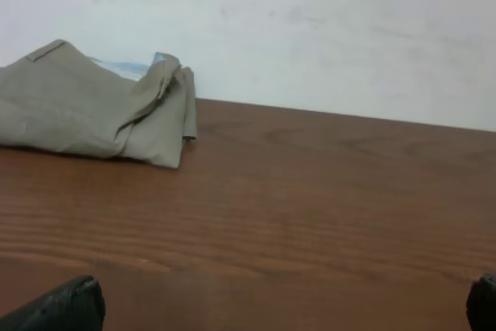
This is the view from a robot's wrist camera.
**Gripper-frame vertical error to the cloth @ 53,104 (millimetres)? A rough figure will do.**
down by 59 millimetres

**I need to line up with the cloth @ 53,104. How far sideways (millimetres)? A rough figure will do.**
left by 249 millimetres

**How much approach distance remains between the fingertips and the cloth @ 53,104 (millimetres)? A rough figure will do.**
approx. 324 millimetres

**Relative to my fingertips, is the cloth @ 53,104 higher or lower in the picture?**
higher

